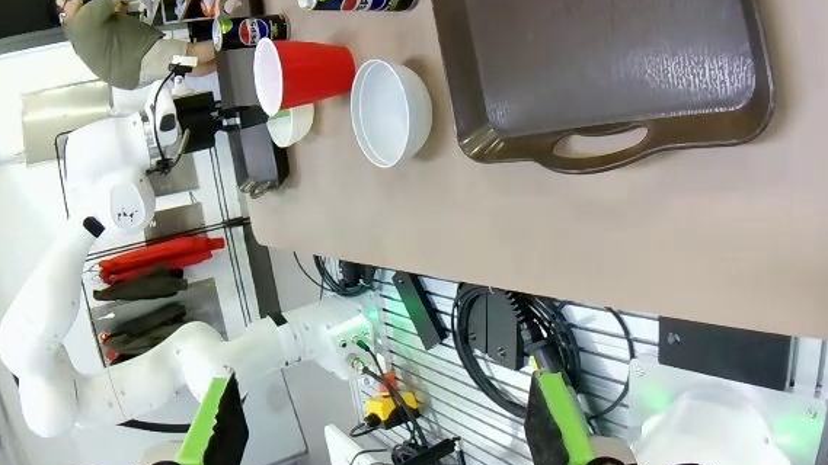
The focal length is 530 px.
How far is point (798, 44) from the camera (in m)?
0.215
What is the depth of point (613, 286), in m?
0.384
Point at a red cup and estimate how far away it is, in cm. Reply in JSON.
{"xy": [299, 74], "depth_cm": 59.9}
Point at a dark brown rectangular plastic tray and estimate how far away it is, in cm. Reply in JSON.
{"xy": [595, 3], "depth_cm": 32.8}
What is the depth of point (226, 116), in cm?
77.1
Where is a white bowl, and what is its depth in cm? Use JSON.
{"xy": [389, 108], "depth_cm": 58.7}
